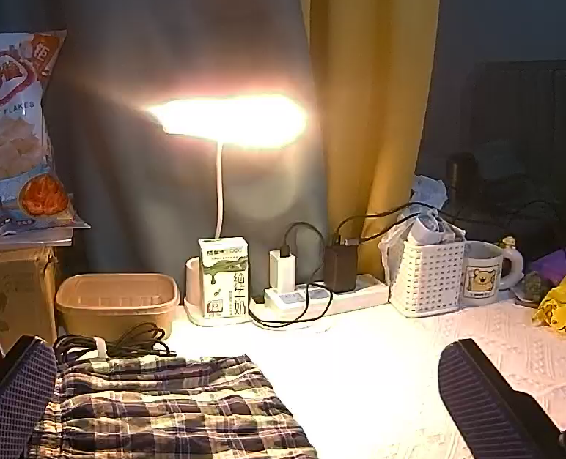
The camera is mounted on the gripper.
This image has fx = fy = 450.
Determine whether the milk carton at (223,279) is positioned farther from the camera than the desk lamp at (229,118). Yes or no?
Yes.
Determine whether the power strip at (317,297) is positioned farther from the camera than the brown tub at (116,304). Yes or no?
Yes.
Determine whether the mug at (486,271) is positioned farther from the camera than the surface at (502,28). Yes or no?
No.
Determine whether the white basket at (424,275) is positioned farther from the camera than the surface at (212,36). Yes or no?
Yes.
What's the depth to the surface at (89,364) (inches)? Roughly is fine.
15
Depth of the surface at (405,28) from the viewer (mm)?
555
